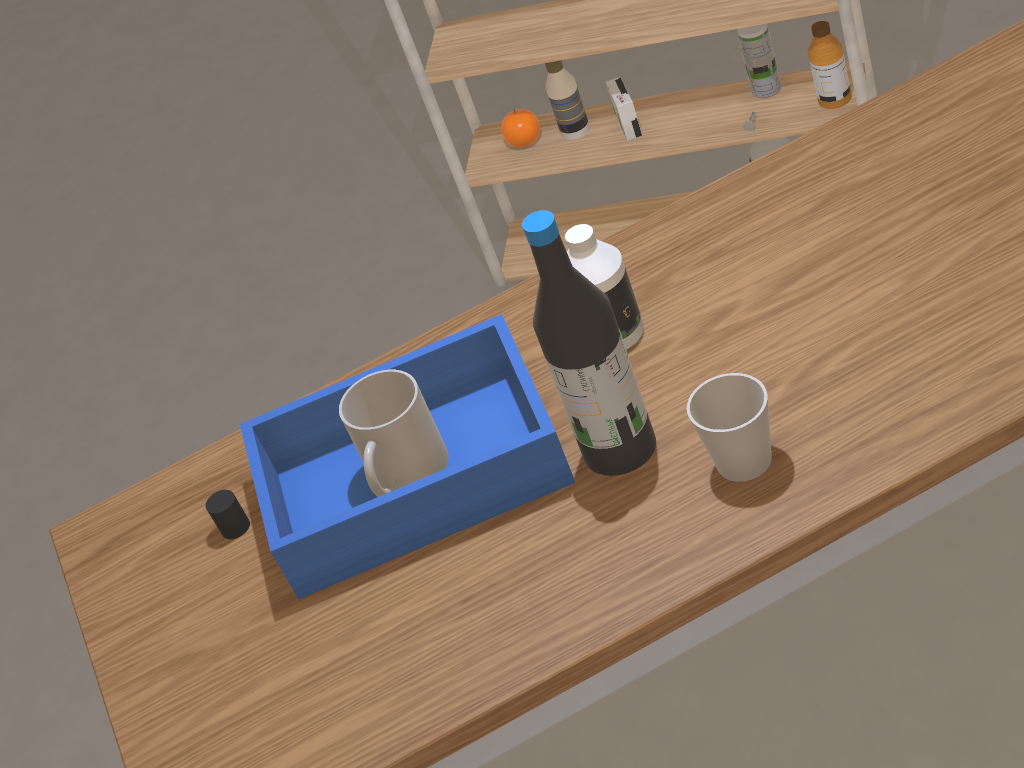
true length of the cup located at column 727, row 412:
0.1 meters.
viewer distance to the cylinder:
1.8 meters.
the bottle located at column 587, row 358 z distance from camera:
1.7 meters.
